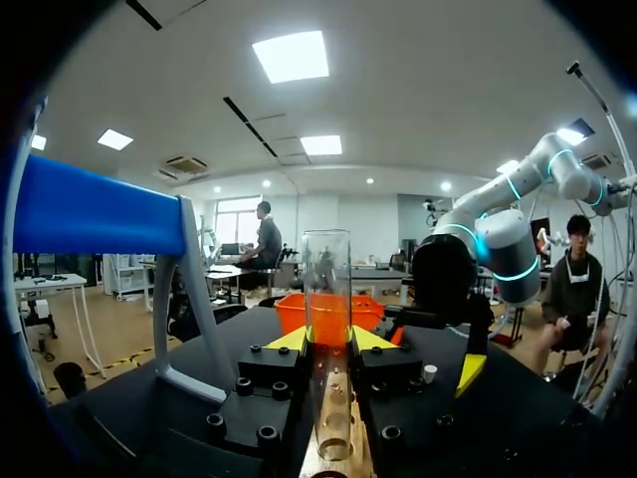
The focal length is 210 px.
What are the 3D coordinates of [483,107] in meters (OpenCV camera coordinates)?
(1.806, -1.671, 1.540)

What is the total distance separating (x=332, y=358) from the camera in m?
0.09

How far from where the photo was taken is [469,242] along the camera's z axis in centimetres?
29.2

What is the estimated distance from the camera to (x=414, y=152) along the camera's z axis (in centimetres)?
312.1

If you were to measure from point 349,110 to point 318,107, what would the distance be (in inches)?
14.63

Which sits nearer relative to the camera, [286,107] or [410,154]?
[286,107]

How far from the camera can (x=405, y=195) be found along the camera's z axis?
16.606 ft

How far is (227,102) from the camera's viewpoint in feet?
5.76

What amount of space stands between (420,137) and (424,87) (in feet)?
3.73

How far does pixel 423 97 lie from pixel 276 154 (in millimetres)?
2562

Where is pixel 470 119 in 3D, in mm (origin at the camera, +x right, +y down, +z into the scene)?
(1797, -1662, 1854)

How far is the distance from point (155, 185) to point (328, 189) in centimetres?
424.6

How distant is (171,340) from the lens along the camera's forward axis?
64.39 inches

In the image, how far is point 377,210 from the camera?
5080mm

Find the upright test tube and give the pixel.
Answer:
[327, 280]

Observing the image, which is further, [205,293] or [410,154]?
[410,154]

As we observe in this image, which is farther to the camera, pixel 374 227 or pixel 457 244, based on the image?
pixel 374 227

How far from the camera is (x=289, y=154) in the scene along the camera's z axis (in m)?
3.38
